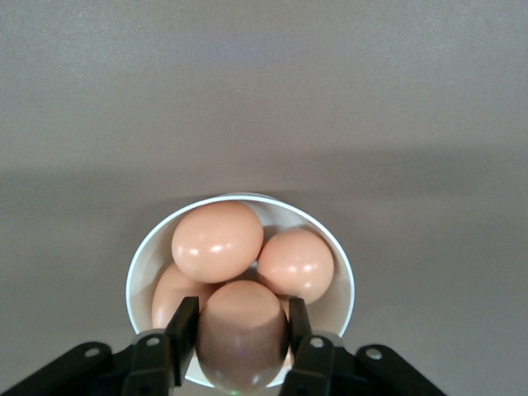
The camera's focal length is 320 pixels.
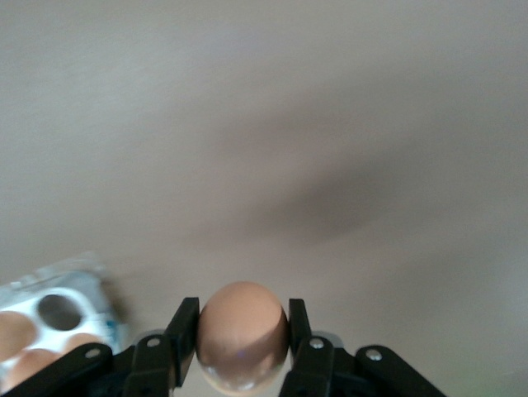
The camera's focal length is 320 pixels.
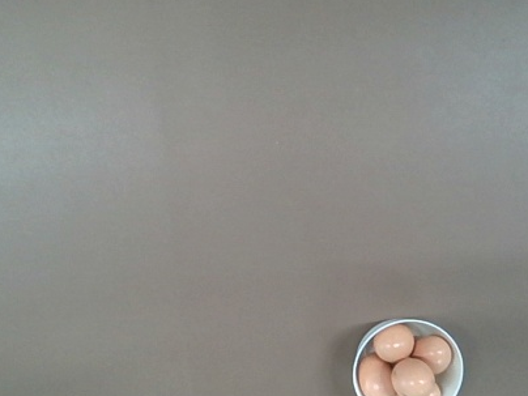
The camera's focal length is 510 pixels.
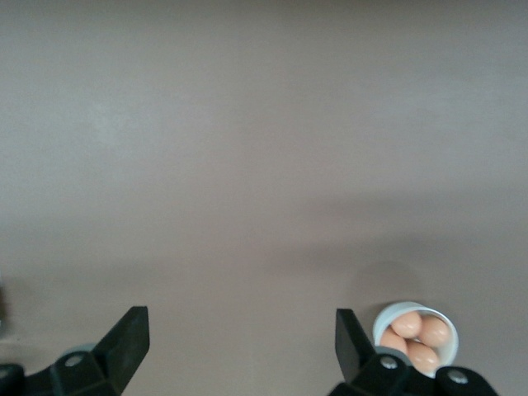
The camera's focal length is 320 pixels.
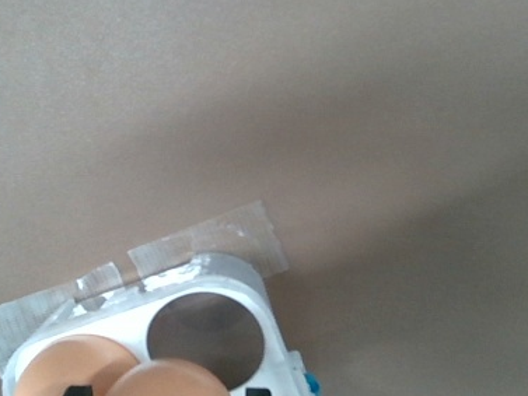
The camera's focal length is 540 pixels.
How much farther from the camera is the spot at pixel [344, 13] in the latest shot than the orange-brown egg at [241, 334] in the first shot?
6.9 centimetres
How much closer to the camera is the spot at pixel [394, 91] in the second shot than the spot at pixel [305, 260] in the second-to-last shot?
21.5 centimetres
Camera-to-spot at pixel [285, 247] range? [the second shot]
30.6 centimetres
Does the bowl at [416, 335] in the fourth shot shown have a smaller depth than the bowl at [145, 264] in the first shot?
no
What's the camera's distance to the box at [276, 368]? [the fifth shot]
19.3 centimetres
